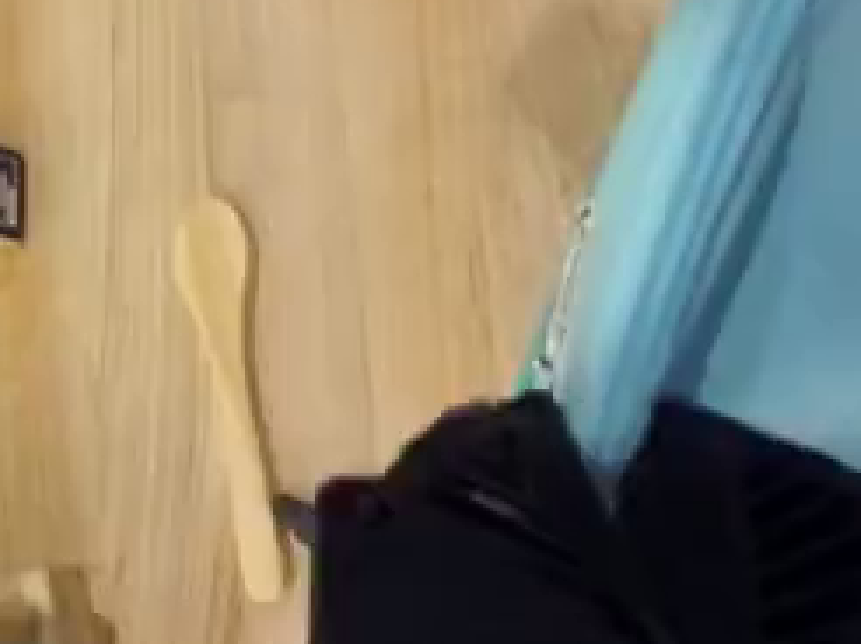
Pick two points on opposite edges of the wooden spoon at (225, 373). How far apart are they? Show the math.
Physical size: about 10.9 cm
Endpoints: (206, 201), (250, 597)
Size in the image = sqrt((250 - 206)^2 + (597 - 201)^2) = 398 px
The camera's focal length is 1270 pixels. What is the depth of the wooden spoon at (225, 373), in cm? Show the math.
Distance from the camera = focal length * physical size / size in the image = 1270 * 10.9 / 398 = 34.8 cm
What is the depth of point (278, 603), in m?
0.326
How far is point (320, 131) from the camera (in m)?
0.342
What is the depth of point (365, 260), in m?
0.328
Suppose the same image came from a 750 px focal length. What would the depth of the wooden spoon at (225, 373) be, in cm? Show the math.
Distance from the camera = focal length * physical size / size in the image = 750 * 10.9 / 398 = 20.5 cm
